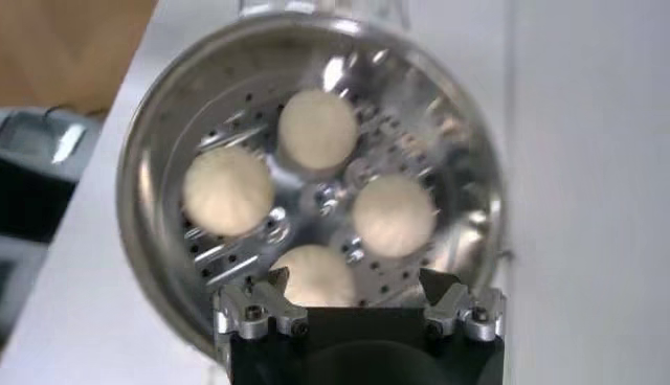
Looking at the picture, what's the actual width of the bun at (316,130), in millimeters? 74
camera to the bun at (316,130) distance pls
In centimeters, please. 30.4
